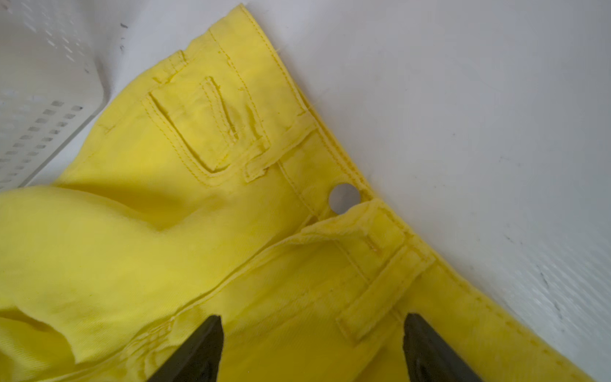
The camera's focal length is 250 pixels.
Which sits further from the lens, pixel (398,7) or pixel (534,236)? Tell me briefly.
I think pixel (398,7).
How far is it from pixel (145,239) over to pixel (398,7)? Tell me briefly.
It comes to 0.210 m.
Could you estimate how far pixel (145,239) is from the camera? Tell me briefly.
Looks like 0.152 m.
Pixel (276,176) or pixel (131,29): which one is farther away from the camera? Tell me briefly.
Pixel (131,29) is deeper.
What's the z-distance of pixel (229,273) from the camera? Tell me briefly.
0.147 m or so.
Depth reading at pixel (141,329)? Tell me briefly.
0.152 m.
